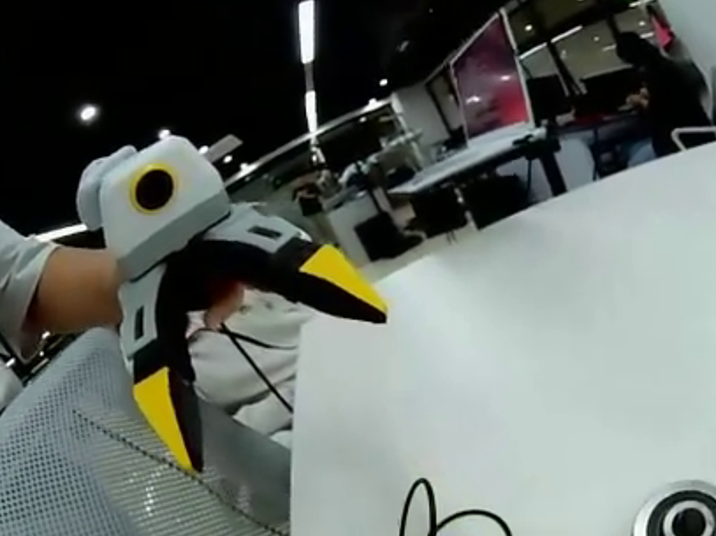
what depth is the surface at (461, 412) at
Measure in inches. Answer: Roughly 8.1 inches
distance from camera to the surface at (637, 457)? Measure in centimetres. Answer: Roughly 11.2 centimetres
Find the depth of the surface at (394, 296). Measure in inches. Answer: Roughly 18.0 inches
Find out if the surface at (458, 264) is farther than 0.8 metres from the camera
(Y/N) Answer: N
